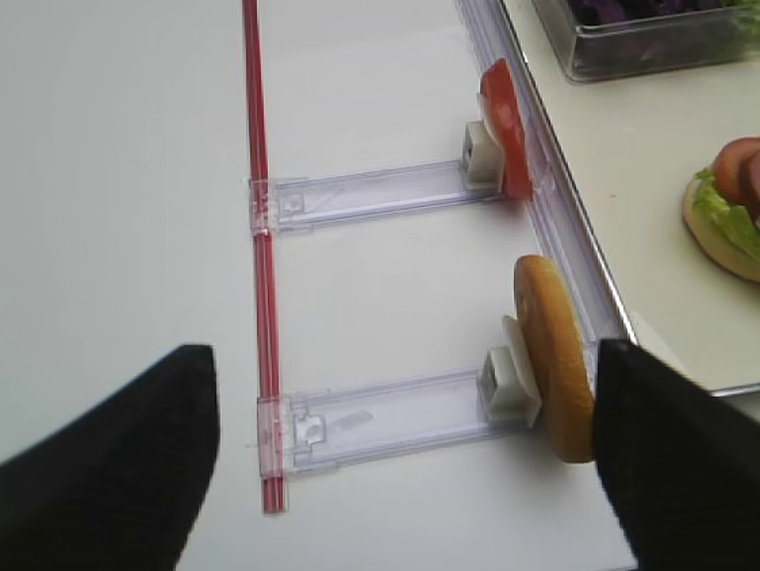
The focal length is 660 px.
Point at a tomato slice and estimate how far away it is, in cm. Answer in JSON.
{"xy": [498, 89], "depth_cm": 37.6}
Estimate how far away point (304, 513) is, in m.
0.309
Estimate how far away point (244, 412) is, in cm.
33.6
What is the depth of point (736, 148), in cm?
38.1
